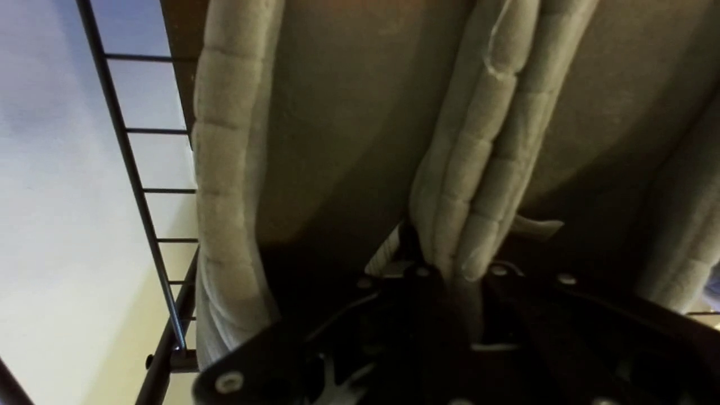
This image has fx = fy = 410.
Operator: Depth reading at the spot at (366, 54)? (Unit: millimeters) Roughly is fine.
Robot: Maybe 119 millimeters.
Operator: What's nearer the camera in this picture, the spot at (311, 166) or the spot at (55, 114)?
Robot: Looks like the spot at (311, 166).
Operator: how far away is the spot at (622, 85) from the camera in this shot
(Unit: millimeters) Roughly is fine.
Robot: Close to 131 millimeters.
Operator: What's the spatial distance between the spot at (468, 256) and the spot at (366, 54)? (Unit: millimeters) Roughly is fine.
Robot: Best guess: 67 millimeters.
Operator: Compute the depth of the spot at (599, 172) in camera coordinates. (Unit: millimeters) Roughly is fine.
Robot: That's 148 millimeters.
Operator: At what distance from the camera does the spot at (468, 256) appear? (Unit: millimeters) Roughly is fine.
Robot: Estimated at 127 millimeters.
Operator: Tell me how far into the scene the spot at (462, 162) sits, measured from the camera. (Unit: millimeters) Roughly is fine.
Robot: I'd estimate 124 millimeters.
